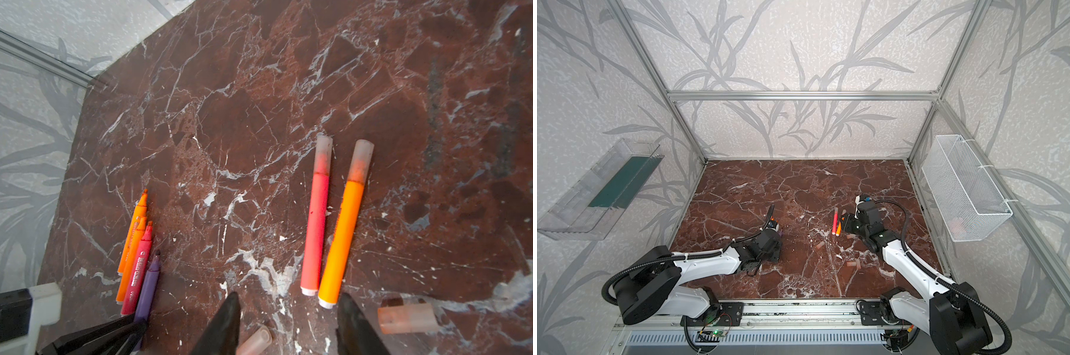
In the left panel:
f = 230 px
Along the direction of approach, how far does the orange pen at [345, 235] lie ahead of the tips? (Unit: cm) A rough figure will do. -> 8 centimeters
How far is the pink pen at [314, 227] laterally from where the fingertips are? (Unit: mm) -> right 29 millimeters
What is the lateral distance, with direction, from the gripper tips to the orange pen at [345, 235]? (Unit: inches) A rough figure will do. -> right 2 inches
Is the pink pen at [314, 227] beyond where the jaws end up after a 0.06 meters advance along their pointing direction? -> yes
